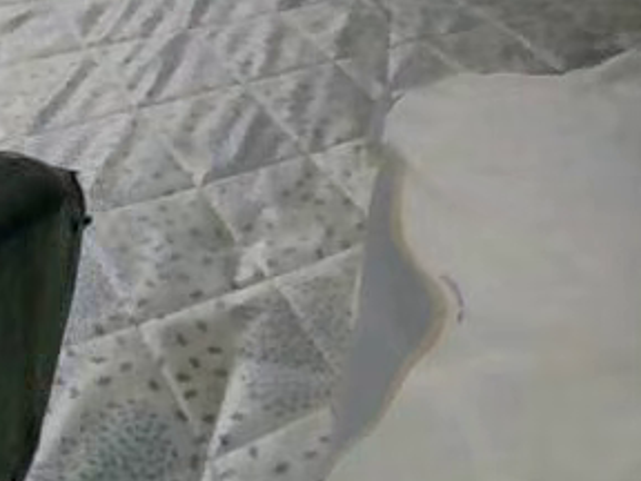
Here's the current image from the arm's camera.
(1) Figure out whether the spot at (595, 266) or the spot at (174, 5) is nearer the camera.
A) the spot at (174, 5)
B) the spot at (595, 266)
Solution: B)
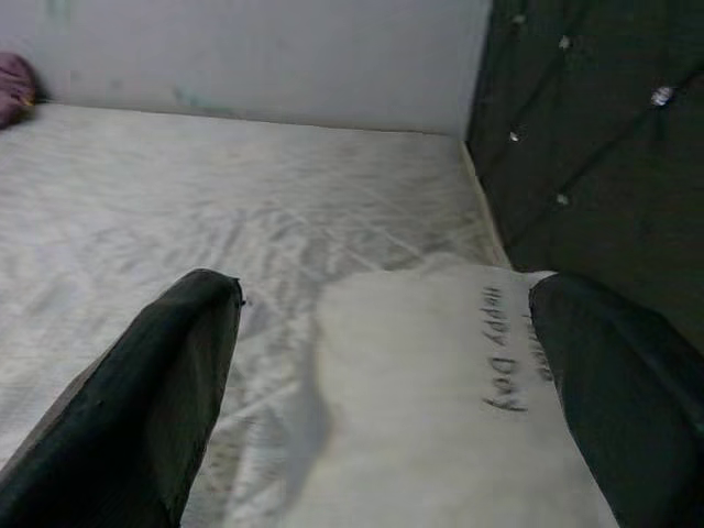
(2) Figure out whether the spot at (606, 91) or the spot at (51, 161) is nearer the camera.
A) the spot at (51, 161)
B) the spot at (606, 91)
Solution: B)
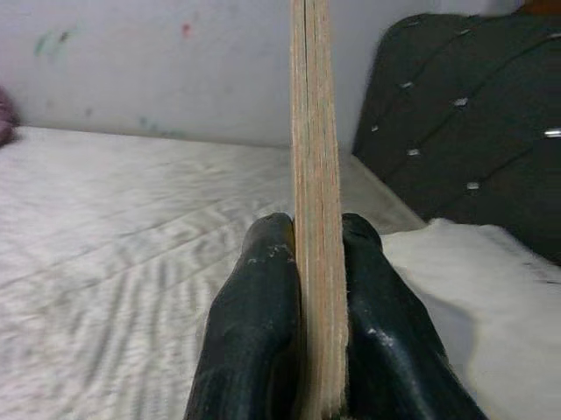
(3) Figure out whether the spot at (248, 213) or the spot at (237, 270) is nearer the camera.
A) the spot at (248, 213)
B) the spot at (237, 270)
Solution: B)
